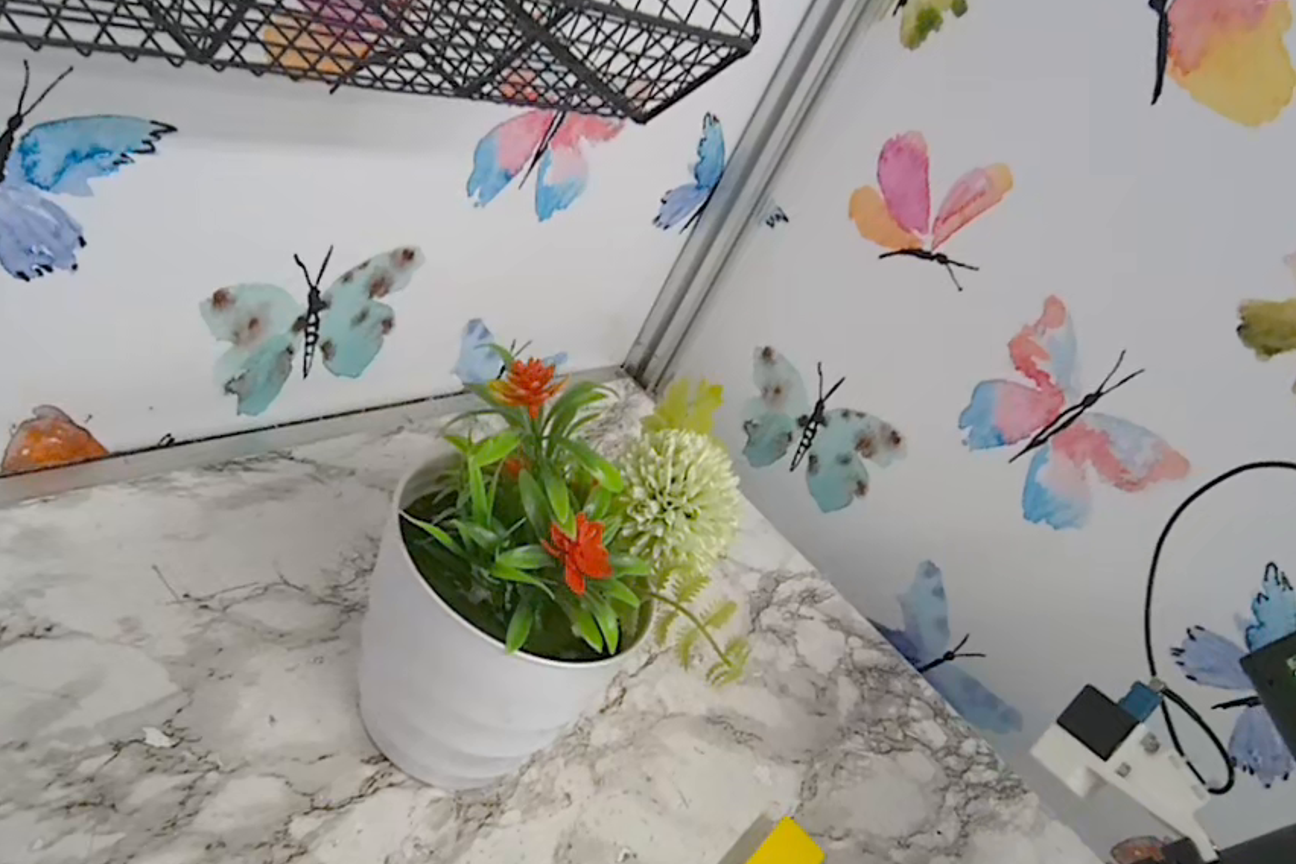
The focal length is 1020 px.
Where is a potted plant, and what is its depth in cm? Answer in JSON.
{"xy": [548, 545], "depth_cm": 41.0}
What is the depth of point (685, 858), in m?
0.545
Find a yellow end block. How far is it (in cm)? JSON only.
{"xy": [782, 863], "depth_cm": 55.3}
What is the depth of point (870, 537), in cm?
85.7
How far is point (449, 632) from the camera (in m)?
0.422
